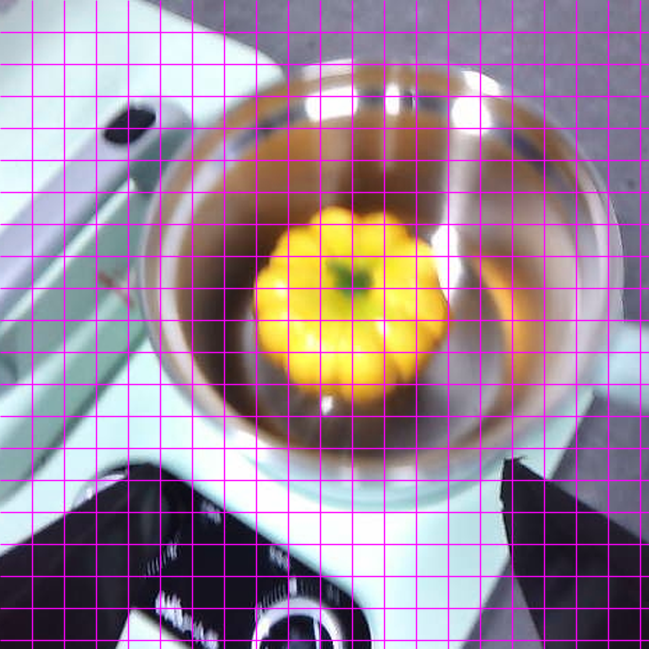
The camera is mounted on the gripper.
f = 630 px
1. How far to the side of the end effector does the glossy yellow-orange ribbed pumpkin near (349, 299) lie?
0.8 cm to the right
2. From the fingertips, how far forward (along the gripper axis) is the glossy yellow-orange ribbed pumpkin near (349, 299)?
Approximately 11.9 cm
